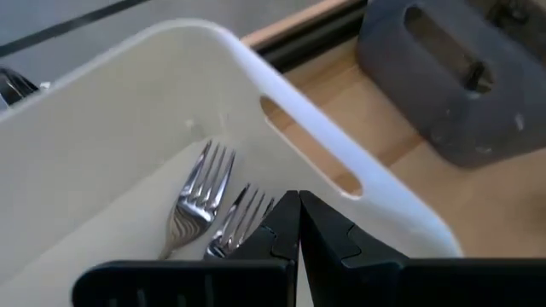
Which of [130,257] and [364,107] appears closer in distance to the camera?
[130,257]

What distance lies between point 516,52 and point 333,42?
0.112 m

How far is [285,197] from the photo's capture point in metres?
0.097

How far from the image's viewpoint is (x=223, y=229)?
0.491 ft

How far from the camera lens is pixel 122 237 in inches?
5.82

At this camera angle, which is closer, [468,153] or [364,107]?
[468,153]

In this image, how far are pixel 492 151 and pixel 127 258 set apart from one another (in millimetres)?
206

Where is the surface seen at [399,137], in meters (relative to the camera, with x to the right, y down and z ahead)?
(0.083, -0.012, 0.184)

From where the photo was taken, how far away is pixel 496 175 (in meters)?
0.176

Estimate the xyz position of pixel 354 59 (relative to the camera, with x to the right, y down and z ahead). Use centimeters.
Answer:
(6.0, -7.2, 20.6)

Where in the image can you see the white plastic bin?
[281,94]

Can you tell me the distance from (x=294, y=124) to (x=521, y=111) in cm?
11.5

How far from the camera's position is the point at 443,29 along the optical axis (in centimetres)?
13.2

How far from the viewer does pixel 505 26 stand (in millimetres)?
221

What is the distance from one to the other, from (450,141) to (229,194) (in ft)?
0.445

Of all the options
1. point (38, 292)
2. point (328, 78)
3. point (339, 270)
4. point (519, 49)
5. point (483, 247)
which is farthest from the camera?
point (328, 78)

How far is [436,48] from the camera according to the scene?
148mm

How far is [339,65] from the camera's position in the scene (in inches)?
8.02
